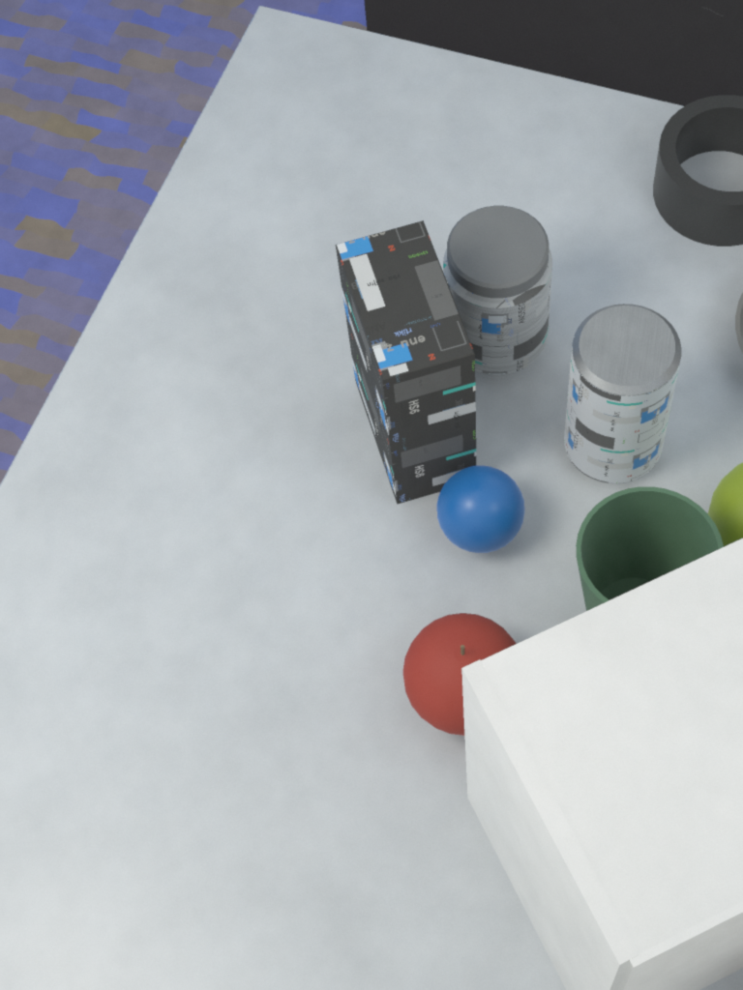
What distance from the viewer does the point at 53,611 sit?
40.06 inches

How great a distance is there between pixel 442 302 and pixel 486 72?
36.3cm

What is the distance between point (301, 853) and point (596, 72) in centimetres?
88.6

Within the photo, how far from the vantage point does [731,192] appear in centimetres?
107.7

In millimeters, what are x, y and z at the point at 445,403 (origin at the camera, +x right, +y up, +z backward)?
(45, 55, -939)

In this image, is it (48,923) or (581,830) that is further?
(48,923)

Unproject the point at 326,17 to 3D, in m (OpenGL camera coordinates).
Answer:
(-0.062, 0.655, -2.125)

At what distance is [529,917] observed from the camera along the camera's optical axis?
2.962ft

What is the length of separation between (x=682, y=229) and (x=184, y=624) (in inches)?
17.93

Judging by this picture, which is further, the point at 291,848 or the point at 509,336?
the point at 509,336

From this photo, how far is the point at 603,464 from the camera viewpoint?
1.008 meters

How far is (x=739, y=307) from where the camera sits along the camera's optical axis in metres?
1.052

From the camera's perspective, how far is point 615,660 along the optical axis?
0.745 metres

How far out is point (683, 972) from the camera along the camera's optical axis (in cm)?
77.6

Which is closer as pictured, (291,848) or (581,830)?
(581,830)

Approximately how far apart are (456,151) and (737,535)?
397 millimetres

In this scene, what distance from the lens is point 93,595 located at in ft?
3.350
